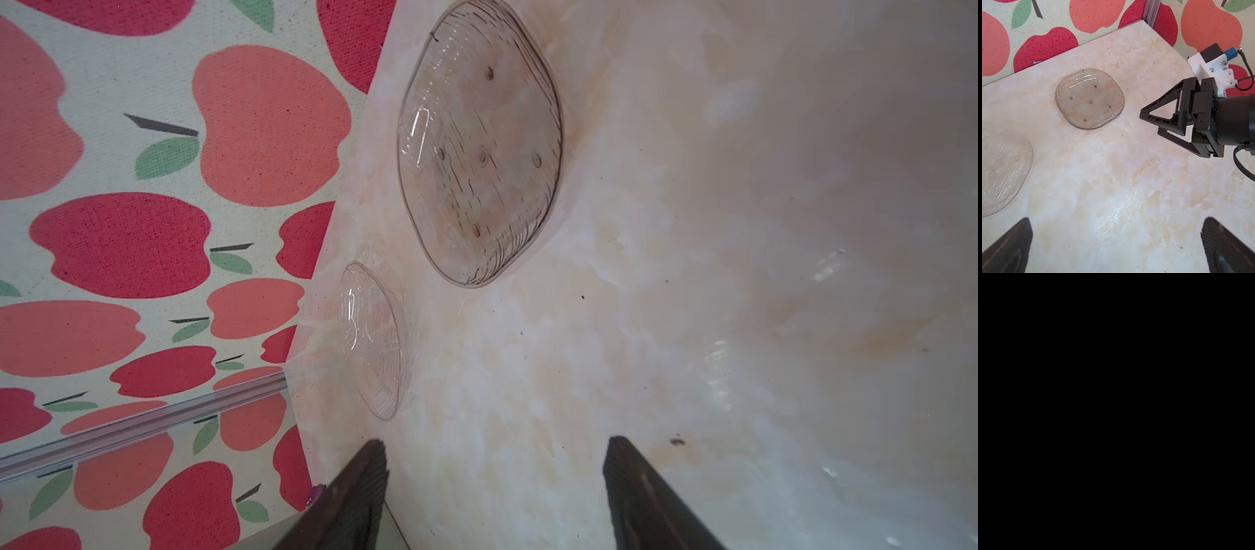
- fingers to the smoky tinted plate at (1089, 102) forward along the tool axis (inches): 12.8
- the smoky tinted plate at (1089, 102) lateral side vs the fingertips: left
